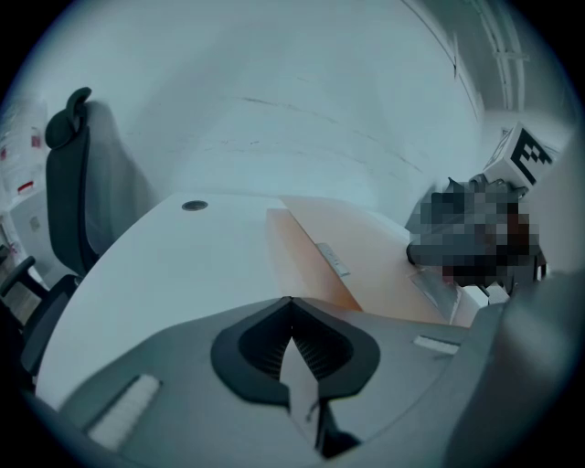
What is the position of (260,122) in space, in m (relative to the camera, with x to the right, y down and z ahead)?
(-0.098, -0.339, 0.357)

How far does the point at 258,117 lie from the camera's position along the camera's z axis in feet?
1.141

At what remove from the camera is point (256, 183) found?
0.454m

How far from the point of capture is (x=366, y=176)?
1.821 feet

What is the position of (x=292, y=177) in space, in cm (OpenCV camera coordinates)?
(0.5, -19.3, 47.9)

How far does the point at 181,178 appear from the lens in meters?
0.369

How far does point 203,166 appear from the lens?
0.376 m

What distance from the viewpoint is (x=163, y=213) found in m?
0.262

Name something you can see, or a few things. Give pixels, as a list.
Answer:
- folder (366, 266)

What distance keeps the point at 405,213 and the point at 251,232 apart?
0.988 m

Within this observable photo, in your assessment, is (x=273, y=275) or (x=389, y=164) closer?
(x=273, y=275)

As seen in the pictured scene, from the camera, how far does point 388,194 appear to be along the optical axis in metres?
0.643

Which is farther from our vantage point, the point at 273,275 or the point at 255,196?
the point at 255,196

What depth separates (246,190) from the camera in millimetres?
456

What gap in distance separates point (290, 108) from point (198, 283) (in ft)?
1.698

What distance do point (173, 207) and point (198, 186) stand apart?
0.140 m

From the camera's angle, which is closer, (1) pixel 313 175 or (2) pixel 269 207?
(2) pixel 269 207

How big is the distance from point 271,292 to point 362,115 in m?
0.657
